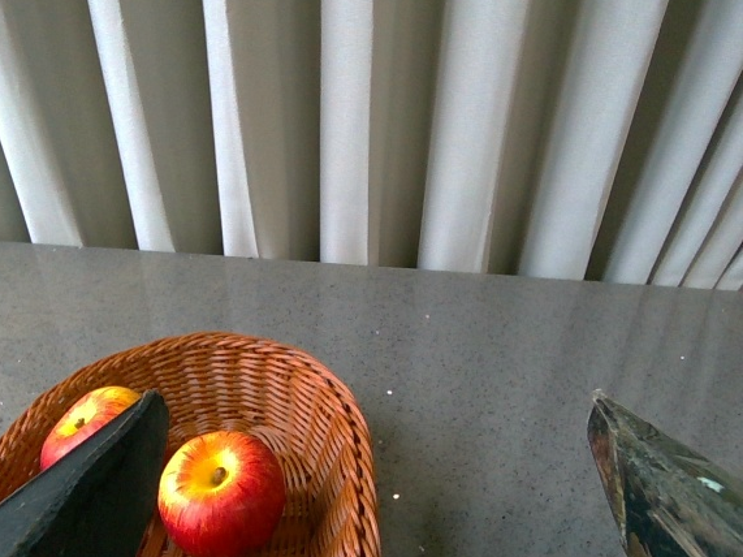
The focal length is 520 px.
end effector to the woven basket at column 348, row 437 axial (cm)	15.9
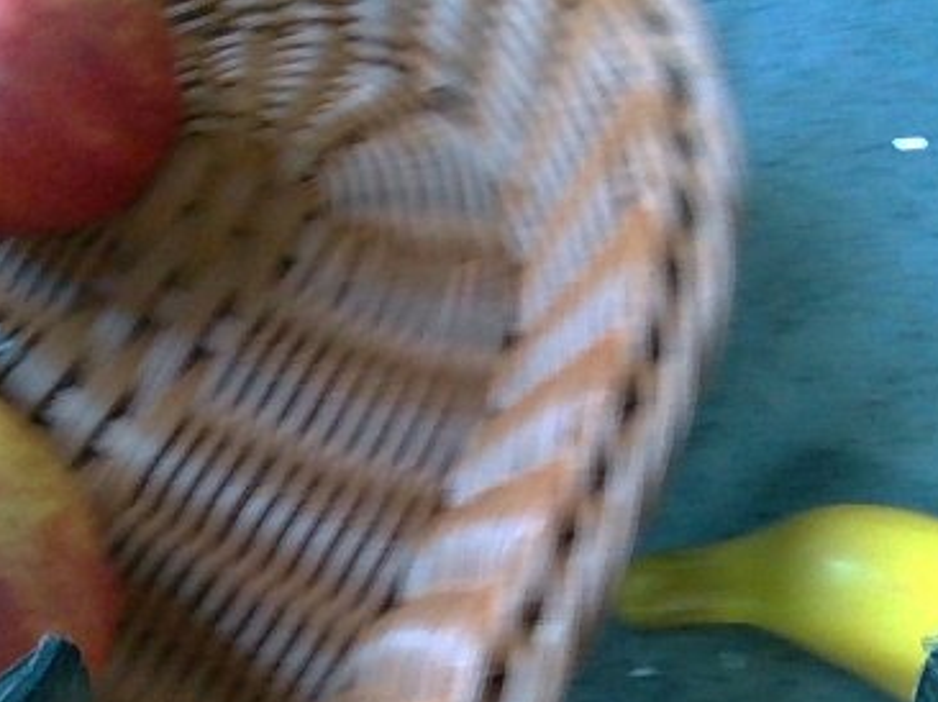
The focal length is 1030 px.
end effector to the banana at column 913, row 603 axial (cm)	8.0
